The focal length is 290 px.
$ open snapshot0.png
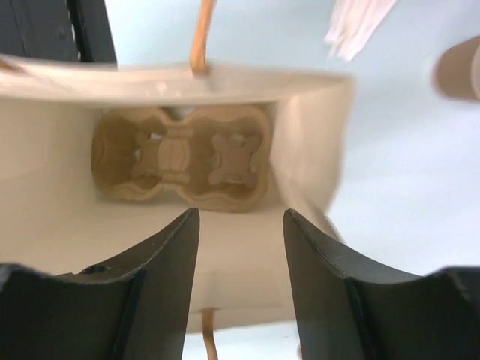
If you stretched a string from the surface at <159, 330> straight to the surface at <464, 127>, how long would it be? about 0.467 m
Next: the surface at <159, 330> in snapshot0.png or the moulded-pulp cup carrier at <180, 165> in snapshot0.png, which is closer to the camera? the surface at <159, 330> in snapshot0.png
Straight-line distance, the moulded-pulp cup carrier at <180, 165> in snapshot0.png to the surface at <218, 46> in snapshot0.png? about 0.154 m
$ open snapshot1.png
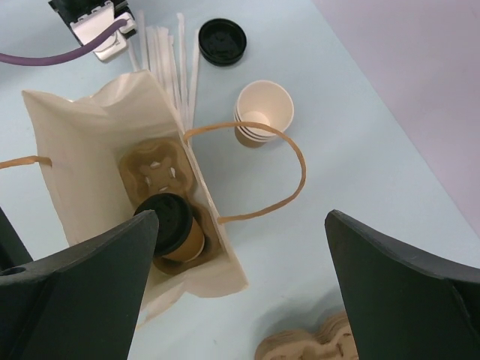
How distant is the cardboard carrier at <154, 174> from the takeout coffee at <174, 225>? about 0.156 m
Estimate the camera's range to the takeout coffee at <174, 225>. about 0.383 m
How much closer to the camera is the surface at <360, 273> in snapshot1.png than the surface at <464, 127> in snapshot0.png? 0.289 m
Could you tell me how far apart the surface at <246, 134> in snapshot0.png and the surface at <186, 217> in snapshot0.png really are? about 0.223 m
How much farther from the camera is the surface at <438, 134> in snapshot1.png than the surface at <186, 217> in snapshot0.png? 0.464 m
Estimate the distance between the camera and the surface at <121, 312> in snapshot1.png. about 0.106 m
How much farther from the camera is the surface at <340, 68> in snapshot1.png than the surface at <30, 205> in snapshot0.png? 0.354 m
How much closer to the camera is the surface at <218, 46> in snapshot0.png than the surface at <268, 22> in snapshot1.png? 0.242 m
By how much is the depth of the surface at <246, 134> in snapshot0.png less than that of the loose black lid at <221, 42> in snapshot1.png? 0.222 m
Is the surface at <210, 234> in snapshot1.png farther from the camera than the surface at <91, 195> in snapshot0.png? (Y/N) Y
